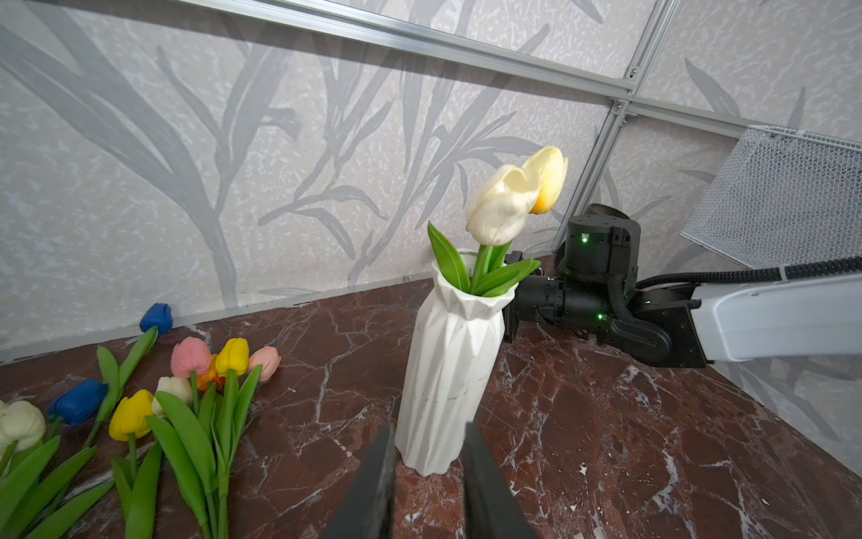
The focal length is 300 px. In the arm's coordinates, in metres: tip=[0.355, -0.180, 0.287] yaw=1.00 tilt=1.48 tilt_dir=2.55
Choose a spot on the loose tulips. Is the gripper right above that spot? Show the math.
Loose tulips: at (205, 420)
Spot straight below the gripper: below the picture
Gap right in the picture ≈ -0.194 m
Gap up in the picture ≈ 0.143 m
Picture right, in the arm's axes = (cos(yaw), sin(yaw)) = (cos(1.00), sin(1.00)) = (0.540, 0.841)
Picture up, in the arm's axes = (-sin(yaw), cos(yaw)) = (-0.841, 0.540)
Move = gap right × picture right + gap up × picture up = -0.194 × (0.540, 0.841) + 0.143 × (-0.841, 0.540) = (-0.225, -0.086) m
Goal = tip + move = (0.355, -0.180) + (-0.225, -0.086) = (0.130, -0.266) m
Length of the move = √((-0.225)² + (-0.086)²) = 0.241 m
Lined up (within 0.02 m)? 0.241 ≥ 0.02, so no
